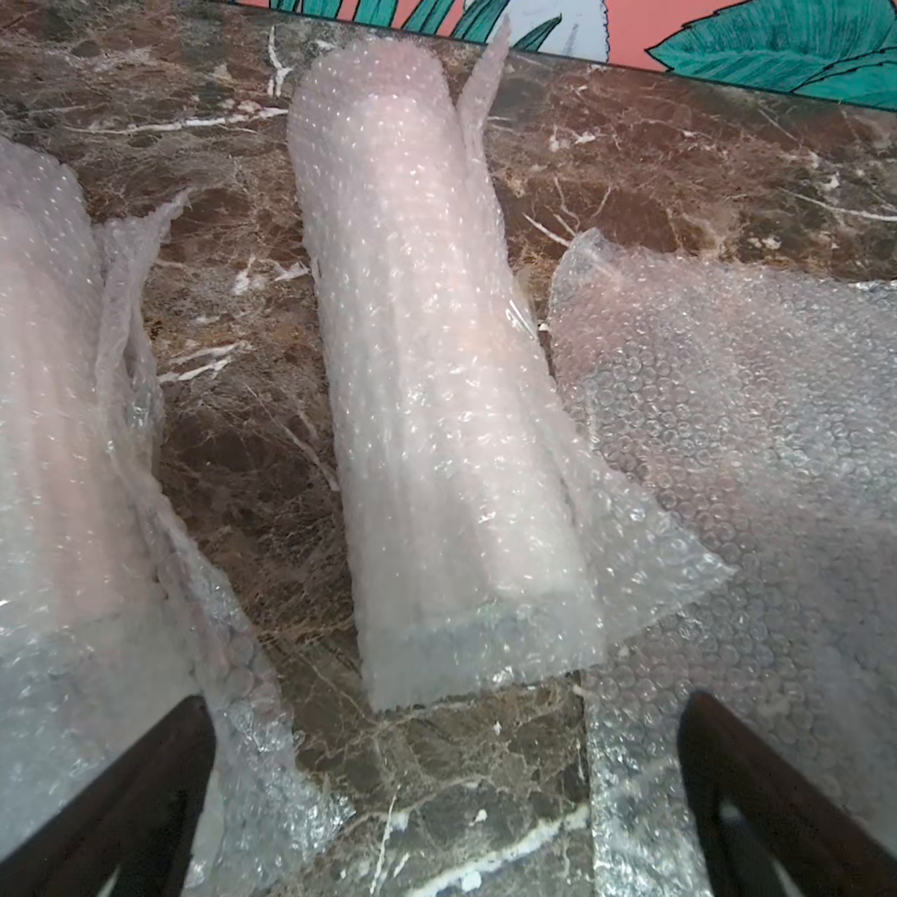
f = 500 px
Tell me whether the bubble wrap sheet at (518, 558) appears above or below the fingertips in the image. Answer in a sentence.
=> In the image, the bubble wrap sheet at (518, 558) is above the fingertips.
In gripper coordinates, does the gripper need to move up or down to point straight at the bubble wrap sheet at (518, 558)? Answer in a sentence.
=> Shift down.
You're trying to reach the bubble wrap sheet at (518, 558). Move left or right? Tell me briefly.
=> From what I can see, right.
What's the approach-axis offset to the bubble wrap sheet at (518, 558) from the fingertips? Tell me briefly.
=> Still 0.069 m.
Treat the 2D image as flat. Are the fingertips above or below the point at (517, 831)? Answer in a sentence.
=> In the 2D image, the fingertips are above the point at (517, 831).
